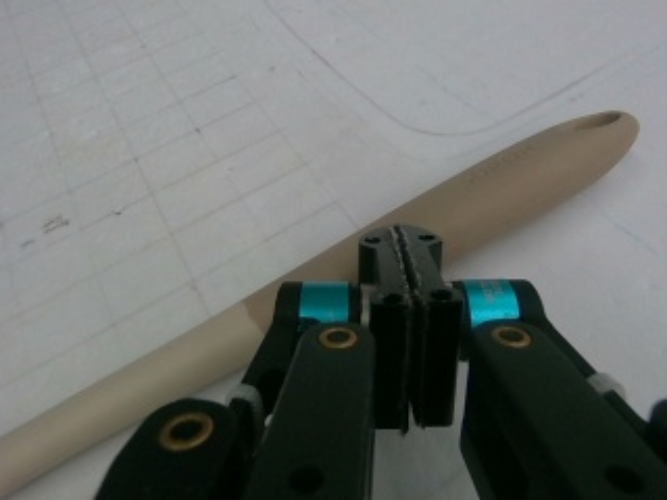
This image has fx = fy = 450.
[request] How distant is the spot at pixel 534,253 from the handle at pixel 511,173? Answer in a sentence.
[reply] The real-world distance between the handle at pixel 511,173 and the spot at pixel 534,253 is approximately 0.028 m.
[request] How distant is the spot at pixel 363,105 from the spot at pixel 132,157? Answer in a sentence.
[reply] The real-world distance between the spot at pixel 132,157 and the spot at pixel 363,105 is approximately 0.081 m.
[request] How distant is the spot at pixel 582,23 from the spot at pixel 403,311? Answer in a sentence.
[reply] The real-world distance between the spot at pixel 403,311 and the spot at pixel 582,23 is approximately 0.153 m.
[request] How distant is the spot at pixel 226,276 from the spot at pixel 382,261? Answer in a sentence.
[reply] The real-world distance between the spot at pixel 382,261 and the spot at pixel 226,276 is approximately 0.059 m.
